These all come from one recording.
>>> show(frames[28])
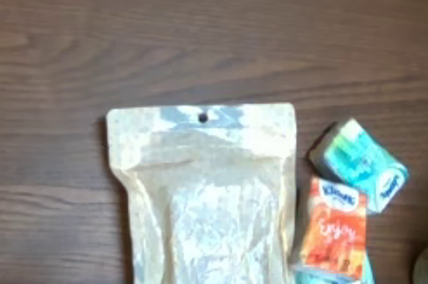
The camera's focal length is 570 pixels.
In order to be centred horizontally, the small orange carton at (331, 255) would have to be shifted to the left.
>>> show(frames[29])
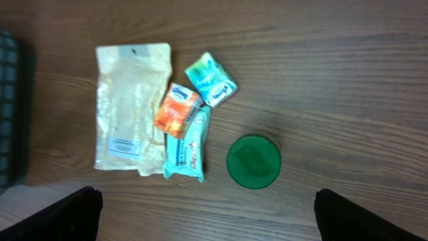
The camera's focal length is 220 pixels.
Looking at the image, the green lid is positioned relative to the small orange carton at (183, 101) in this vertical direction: down.
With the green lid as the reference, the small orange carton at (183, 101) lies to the left in the picture.
